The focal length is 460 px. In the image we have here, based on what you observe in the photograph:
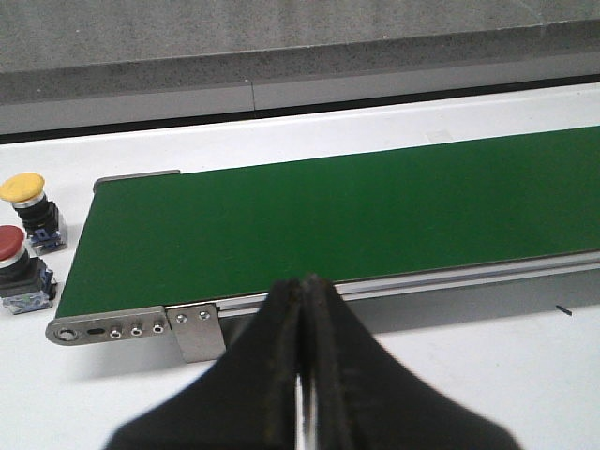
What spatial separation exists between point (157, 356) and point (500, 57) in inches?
21.41

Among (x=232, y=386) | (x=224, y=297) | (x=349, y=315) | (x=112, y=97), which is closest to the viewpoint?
(x=232, y=386)

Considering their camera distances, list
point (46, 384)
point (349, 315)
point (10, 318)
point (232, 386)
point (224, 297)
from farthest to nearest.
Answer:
1. point (10, 318)
2. point (46, 384)
3. point (224, 297)
4. point (349, 315)
5. point (232, 386)

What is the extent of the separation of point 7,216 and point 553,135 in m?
0.565

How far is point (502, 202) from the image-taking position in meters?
0.380

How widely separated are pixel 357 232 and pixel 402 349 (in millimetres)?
98

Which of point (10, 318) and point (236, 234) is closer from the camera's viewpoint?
point (236, 234)

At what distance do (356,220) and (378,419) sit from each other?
31.3 centimetres

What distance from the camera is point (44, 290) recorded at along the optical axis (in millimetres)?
395

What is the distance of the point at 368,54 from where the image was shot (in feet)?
1.905

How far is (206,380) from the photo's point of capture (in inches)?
2.81

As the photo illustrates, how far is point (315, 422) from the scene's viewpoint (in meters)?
0.083

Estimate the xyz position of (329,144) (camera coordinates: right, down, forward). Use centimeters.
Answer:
(3.6, -7.4, 57.3)

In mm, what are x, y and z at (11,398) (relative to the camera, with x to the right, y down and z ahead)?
(-215, 145, 344)

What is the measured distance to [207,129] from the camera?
1.993ft

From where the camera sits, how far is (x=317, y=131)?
23.50 inches

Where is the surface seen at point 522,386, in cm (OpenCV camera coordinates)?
(16.0, 13.1, 33.4)

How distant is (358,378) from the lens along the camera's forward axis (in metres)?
0.072

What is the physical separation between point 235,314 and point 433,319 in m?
0.165

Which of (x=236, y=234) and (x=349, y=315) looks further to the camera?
(x=236, y=234)

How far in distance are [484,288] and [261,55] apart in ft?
1.195

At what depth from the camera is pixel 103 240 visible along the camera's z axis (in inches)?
14.47
